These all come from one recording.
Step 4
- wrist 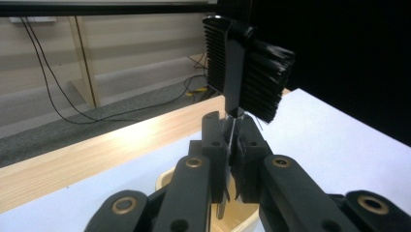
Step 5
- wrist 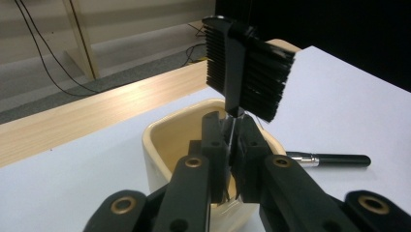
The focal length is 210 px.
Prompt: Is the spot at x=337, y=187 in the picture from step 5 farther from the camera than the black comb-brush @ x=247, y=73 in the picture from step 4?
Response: yes

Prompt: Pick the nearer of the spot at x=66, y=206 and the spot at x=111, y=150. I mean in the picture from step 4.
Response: the spot at x=66, y=206

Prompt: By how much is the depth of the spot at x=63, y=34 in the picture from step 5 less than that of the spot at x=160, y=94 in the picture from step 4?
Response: 0.628 m

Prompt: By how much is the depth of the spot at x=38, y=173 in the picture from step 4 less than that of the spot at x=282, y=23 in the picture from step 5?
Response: 0.854 m

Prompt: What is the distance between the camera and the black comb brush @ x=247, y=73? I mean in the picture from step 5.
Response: roughly 0.081 m

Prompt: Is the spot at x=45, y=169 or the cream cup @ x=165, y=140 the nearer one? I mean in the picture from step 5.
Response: the cream cup @ x=165, y=140

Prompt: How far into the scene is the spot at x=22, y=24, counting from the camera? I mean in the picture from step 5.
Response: roughly 0.973 m

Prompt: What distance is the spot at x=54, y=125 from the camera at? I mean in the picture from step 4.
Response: roughly 1.295 m

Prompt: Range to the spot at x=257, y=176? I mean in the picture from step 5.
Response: roughly 0.078 m

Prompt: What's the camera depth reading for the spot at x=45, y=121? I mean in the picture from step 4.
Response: roughly 1.281 m

